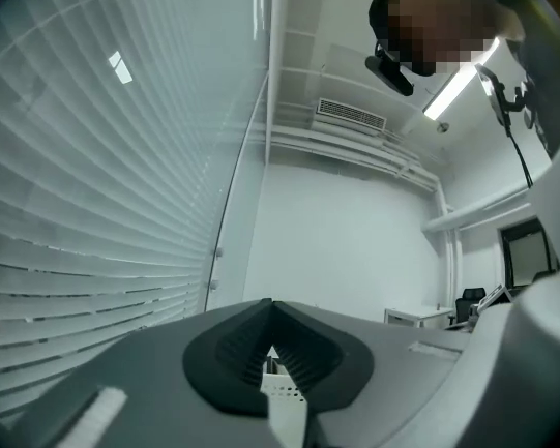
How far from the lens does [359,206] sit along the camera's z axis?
220.7 cm

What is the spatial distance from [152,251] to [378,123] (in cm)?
239.7

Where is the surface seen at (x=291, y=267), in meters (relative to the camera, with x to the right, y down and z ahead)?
(0.135, 0.506, 1.776)

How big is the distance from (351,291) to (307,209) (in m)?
1.201

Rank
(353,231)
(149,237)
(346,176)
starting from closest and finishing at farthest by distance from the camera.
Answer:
(149,237), (353,231), (346,176)

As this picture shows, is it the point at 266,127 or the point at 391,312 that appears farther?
the point at 391,312

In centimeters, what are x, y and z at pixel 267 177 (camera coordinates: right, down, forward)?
(-17.0, -65.3, 212.5)

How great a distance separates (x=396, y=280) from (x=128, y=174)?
9.082 feet

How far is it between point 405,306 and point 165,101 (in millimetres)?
3010

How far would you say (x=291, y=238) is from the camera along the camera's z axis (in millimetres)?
1885

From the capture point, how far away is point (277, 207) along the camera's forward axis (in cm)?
199.3

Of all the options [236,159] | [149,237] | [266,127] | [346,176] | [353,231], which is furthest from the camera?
[346,176]

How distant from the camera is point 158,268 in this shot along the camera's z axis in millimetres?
236

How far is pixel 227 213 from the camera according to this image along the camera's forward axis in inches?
21.17

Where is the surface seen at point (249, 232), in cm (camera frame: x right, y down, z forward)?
(-27.7, 7.7, 142.2)

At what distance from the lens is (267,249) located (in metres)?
1.787

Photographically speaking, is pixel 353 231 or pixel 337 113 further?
pixel 353 231

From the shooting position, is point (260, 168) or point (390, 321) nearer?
point (260, 168)

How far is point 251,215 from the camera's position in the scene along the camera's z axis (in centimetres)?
131.0

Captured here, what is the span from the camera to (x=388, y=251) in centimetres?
204.6

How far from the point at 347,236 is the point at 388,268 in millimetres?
812

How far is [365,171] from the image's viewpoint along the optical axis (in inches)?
97.39

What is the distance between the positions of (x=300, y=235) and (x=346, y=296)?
966 mm
